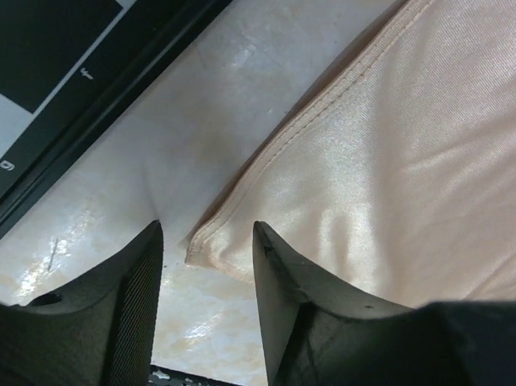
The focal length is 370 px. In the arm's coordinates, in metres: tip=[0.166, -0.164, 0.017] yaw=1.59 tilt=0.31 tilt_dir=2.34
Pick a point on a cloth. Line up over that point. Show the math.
Cloth: pixel (403, 181)
Where the gripper would land: (204, 218)
Offset right in the picture ≈ 0.092 m
Offset up in the picture ≈ 0.006 m
Picture right, in the arm's axes = (cos(yaw), sin(yaw)) = (cos(1.59), sin(1.59)) = (-0.019, 1.000)
Picture up, in the arm's axes = (-sin(yaw), cos(yaw)) = (-1.000, -0.019)
Move = offset right × picture right + offset up × picture up = 0.092 × (-0.019, 1.000) + 0.006 × (-1.000, -0.019) = (-0.008, 0.092) m
New position = tip + move = (0.166, -0.164) + (-0.008, 0.092) = (0.158, -0.072) m
Distance to move = √((-0.008)² + 0.092²) = 0.092 m
Lined up already (within 0.02 m)? 0.092 ≥ 0.02, so no
